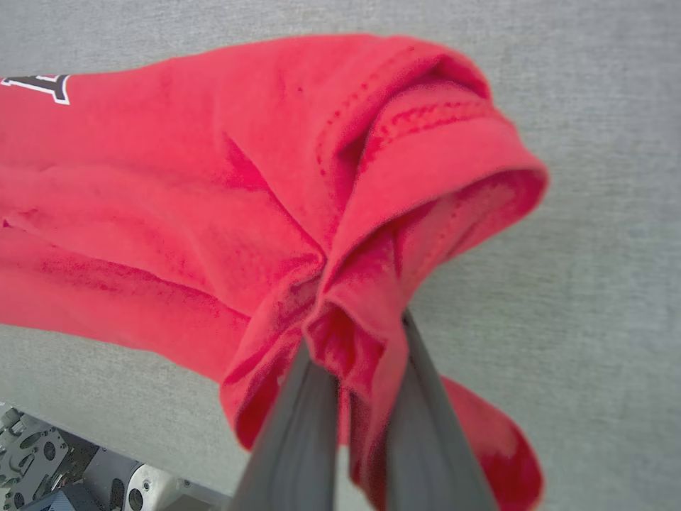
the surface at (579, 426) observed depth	11.8 cm
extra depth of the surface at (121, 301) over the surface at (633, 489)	6.8 cm
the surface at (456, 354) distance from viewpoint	13.0 cm
